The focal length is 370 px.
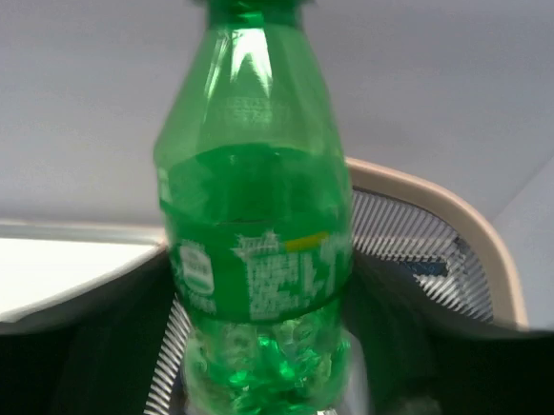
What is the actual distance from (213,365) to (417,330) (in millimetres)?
75

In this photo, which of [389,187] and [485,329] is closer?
[485,329]

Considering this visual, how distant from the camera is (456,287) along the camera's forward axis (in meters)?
0.569

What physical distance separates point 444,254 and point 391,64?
0.347m

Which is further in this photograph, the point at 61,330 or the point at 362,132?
the point at 362,132

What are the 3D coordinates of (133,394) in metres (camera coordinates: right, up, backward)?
(-0.035, -0.046, -0.092)

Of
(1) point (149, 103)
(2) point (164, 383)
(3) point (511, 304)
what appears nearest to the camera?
(2) point (164, 383)

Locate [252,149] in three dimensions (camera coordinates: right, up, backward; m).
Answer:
(-0.006, 0.015, -0.098)

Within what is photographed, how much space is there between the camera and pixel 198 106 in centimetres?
10.3

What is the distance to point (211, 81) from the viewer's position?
10.1 cm

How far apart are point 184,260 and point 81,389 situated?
1.79 inches

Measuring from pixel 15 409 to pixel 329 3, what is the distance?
35.7cm

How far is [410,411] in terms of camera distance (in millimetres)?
70

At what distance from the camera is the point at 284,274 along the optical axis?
105 millimetres

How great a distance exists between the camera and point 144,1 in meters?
0.331

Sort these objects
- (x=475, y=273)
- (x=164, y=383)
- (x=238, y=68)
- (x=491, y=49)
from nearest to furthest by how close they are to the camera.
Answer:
(x=238, y=68), (x=164, y=383), (x=475, y=273), (x=491, y=49)

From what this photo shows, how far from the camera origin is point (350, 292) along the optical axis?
0.118 meters

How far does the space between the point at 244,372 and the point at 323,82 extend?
33.7 cm

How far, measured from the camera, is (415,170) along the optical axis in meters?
0.501

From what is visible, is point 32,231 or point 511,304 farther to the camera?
point 32,231

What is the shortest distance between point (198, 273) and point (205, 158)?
33mm

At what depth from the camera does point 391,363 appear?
0.079 meters

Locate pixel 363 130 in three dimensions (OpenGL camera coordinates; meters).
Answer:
(0.104, 0.092, -0.448)
